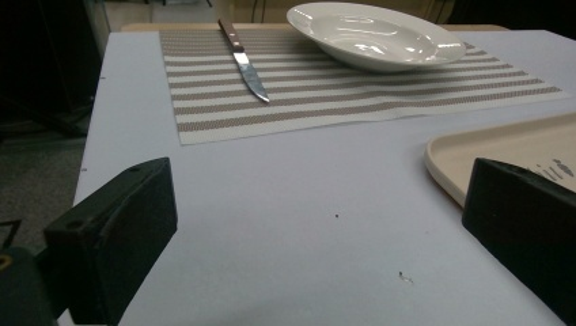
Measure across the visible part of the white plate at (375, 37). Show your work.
Physical size: about 19.3 cm
Edges: (288, 21), (461, 56)
Size in pixels = sqrt((461 - 288)^2 + (56 - 21)^2) = 177 px
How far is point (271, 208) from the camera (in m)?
0.171
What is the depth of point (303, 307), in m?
0.131
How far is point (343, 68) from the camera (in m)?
0.334
